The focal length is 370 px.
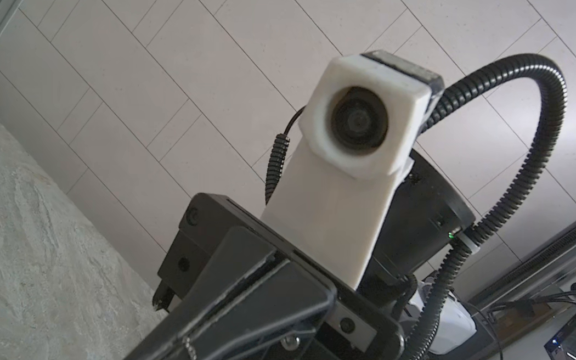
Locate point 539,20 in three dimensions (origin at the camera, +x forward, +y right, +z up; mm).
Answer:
(637, 382, 232)

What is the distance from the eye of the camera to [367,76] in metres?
0.136

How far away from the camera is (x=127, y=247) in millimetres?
732

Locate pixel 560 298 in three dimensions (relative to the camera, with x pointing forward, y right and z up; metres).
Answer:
(0.624, 0.408, -0.169)

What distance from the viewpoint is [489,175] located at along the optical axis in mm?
693

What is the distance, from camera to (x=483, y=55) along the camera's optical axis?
648 mm

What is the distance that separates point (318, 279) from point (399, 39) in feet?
1.905

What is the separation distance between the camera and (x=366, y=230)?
161mm

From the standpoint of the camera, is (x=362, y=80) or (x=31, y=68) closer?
(x=362, y=80)

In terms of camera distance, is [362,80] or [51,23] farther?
[51,23]

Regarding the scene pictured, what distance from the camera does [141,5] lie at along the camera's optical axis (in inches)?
25.22

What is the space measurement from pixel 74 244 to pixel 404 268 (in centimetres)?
57.2

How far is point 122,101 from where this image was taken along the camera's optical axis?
0.675 metres

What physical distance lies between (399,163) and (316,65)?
54.6 centimetres

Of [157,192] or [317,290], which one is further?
[157,192]

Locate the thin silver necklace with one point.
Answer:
[192, 354]

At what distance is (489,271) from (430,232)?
570 millimetres

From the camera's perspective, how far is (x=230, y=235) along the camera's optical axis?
14.4cm
